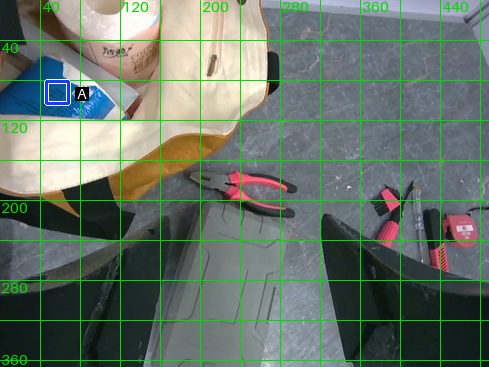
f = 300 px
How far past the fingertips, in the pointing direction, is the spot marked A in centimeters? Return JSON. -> {"answer_cm": 17.2}
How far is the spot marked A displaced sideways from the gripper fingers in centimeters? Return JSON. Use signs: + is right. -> {"right_cm": -18.2}
